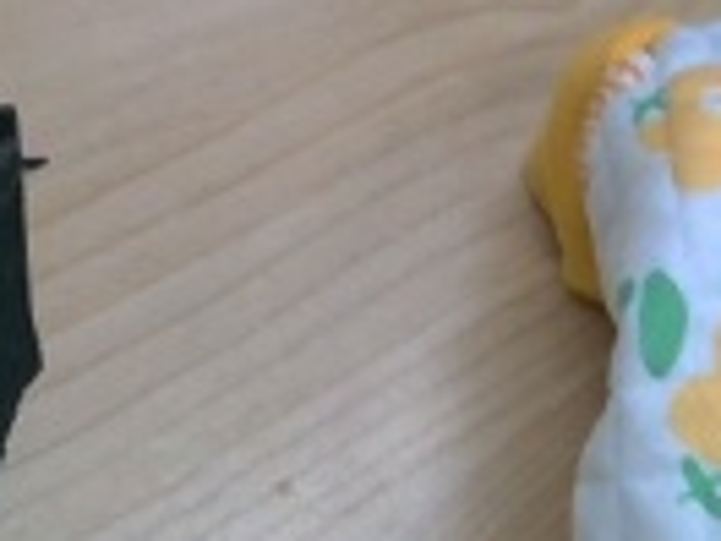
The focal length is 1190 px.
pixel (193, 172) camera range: 23.2 cm
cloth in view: True
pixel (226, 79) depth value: 24.7 cm
